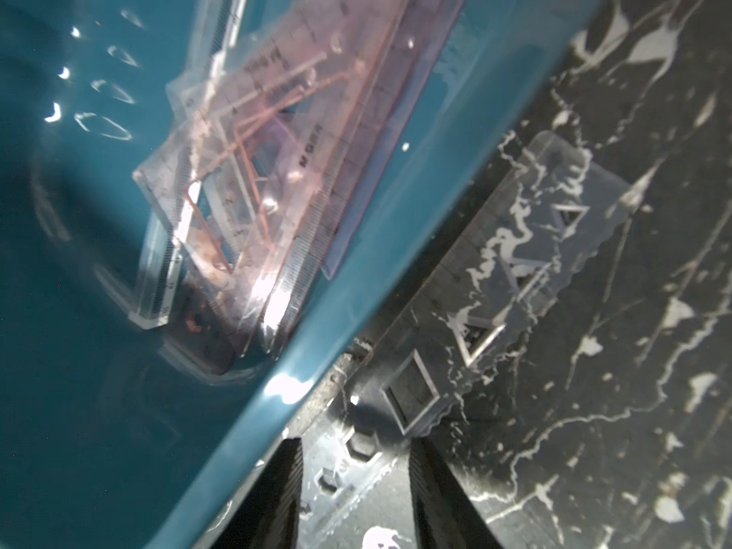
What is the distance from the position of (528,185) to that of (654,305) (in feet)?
0.153

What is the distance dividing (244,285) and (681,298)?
0.437 ft

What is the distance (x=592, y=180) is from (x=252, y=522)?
117mm

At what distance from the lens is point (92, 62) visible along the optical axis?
0.402 ft

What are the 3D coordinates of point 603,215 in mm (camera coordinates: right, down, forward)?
(67, -15, 90)

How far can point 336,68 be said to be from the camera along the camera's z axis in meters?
0.096

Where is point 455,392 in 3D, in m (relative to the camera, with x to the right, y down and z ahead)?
(0.030, 0.037, 0.104)

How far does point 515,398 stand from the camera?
10.0 cm

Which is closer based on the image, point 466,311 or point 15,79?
point 466,311

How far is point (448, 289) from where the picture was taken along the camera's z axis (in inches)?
3.99

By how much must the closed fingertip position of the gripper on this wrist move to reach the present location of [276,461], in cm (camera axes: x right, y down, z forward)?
(-2.5, -0.7, -1.6)

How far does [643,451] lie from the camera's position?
0.305 ft

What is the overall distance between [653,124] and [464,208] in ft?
0.168

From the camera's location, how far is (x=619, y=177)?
8.8cm

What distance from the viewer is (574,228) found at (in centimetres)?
9.1

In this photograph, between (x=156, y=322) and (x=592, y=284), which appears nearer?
(x=592, y=284)

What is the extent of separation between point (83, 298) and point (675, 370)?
0.658ft

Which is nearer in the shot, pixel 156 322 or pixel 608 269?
pixel 608 269

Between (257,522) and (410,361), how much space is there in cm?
6.1

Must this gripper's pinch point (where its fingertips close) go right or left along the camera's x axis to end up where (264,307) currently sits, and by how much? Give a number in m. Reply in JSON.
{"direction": "left", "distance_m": 0.039}

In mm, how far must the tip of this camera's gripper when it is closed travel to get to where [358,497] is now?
37

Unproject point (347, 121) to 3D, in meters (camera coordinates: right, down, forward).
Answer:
(-0.006, -0.045, 0.097)

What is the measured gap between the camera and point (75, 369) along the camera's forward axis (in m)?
0.098

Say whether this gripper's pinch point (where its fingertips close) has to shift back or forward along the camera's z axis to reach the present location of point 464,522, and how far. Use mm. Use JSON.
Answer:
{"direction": "back", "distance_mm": 30}

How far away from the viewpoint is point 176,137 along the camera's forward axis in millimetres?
112
